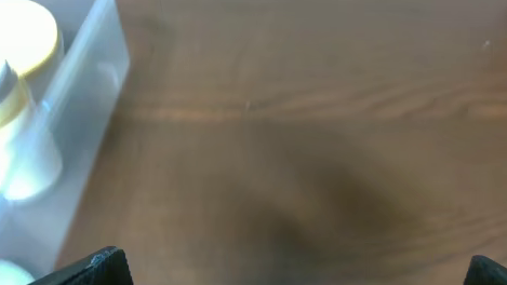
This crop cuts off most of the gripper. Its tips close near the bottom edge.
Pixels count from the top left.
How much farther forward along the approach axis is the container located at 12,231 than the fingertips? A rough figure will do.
4 inches
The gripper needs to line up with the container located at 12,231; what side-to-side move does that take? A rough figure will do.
left: 7 inches
